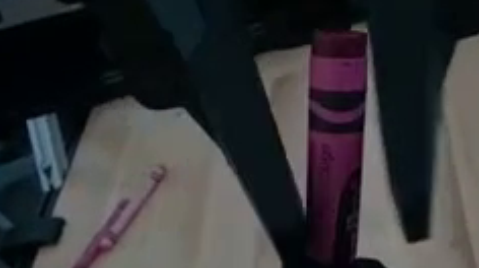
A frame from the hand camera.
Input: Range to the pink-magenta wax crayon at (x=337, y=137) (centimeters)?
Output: 9.8
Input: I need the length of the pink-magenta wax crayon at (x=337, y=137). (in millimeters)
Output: 35
